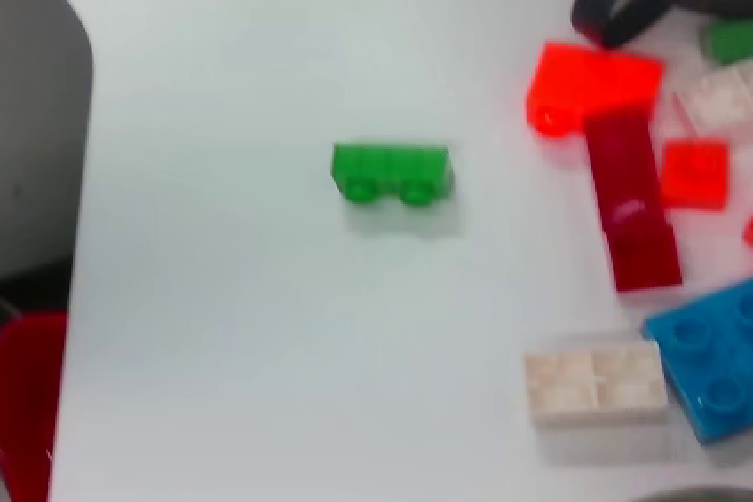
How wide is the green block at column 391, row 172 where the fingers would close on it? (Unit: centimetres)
1.5
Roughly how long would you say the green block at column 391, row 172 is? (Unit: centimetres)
3.3
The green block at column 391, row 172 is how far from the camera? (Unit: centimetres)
29.8
